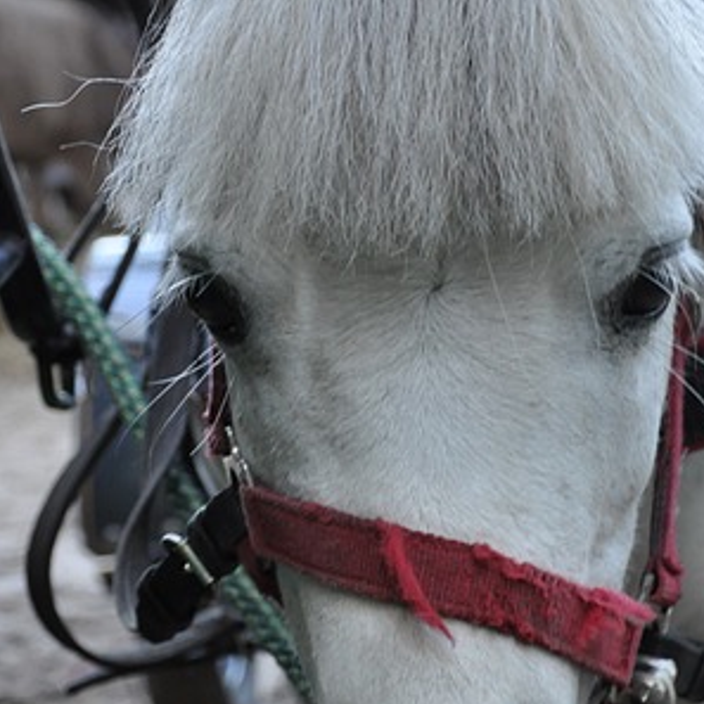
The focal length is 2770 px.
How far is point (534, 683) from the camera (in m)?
1.047
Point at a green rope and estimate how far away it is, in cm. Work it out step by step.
Pixel: (181, 482)
Endpoints: (34, 231), (309, 695)
Apparent size = √((309 − 34)² + (695 − 231)²) = 539 px
Real size ≈ 29.7 cm
Distance from the camera = focal length × real size / apparent size = 2770 × 29.7 / 539 = 152.6 cm
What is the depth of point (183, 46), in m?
1.129
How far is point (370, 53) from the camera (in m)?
1.067
